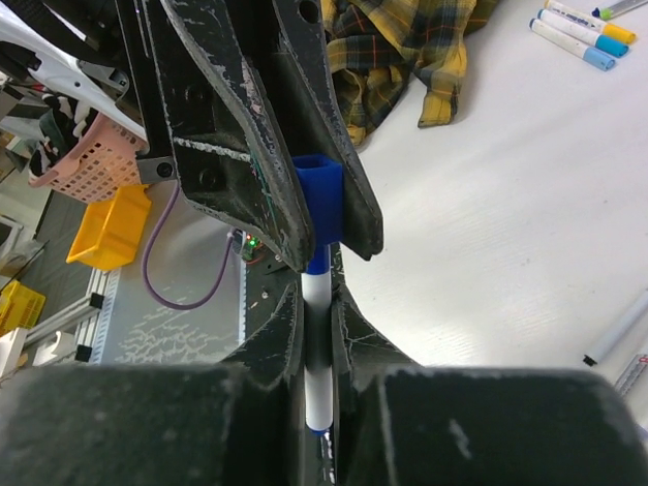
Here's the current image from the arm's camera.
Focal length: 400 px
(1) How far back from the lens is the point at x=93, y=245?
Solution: 81.3 centimeters
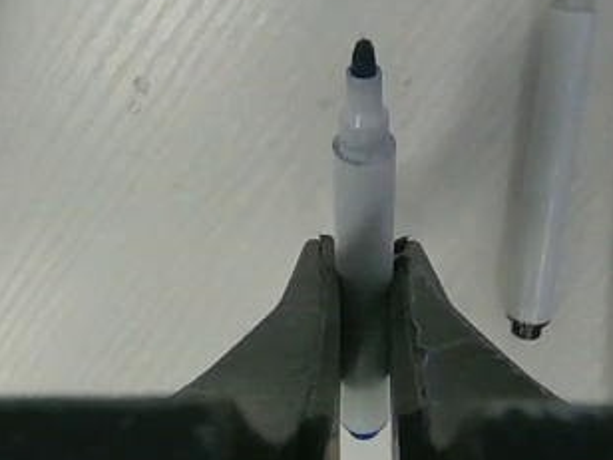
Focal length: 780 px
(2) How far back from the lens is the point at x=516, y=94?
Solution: 15.1 centimeters
